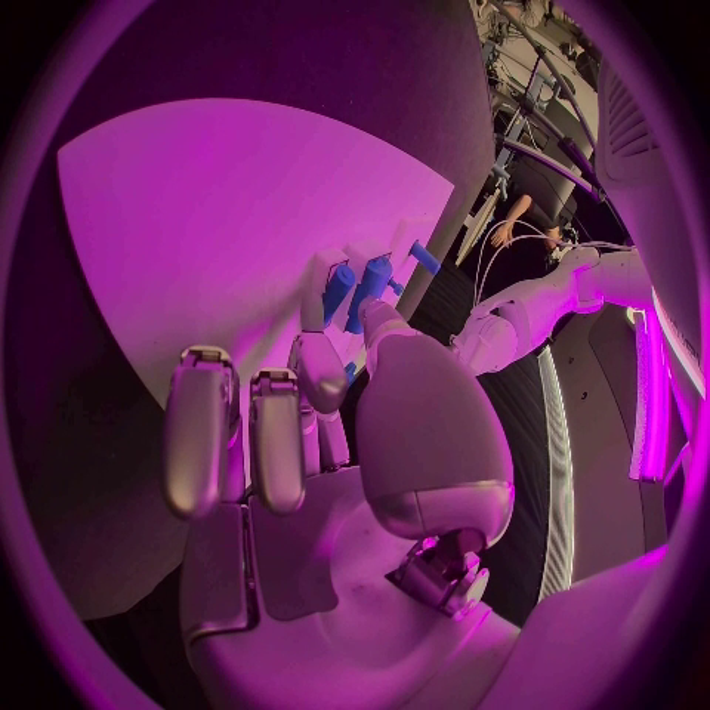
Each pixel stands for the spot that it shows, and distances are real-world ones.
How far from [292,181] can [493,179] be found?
170.1cm

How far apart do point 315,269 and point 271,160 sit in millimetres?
67

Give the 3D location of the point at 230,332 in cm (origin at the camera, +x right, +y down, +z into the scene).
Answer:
(-6.7, -1.0, 10.0)

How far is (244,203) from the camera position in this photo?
0.218ft

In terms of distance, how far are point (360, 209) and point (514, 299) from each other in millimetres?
344

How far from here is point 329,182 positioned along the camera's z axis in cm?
9.3

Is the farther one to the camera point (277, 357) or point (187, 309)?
point (277, 357)

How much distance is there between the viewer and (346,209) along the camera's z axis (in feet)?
0.387

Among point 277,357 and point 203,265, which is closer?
point 203,265

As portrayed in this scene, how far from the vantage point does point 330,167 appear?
3.46 inches

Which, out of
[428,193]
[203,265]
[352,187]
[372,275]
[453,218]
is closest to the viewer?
[203,265]

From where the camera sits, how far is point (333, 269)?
12.4 cm

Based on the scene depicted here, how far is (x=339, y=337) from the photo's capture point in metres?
0.247

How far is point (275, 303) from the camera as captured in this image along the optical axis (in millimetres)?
119

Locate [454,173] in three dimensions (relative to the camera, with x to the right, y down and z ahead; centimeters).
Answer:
(16.2, -22.3, 23.4)

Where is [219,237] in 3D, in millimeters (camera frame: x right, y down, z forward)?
(-53, -38, 66)

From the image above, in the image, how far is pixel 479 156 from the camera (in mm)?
277

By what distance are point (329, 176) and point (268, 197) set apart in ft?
0.121

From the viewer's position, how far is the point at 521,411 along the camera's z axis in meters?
1.498

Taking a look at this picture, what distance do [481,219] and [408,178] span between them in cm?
158.5

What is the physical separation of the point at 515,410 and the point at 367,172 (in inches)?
83.70

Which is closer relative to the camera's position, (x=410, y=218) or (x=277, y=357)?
(x=277, y=357)

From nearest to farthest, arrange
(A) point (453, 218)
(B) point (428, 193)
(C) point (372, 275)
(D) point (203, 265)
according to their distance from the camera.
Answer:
(D) point (203, 265) → (C) point (372, 275) → (B) point (428, 193) → (A) point (453, 218)
